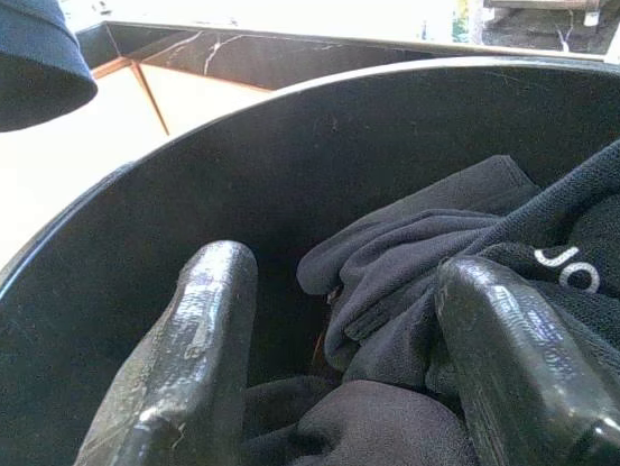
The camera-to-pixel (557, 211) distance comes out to thirteen centimetres.
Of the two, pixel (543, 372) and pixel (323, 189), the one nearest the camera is pixel (543, 372).
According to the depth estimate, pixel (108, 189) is twenty-two centimetres from the camera.
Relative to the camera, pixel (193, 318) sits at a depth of seven centimetres.
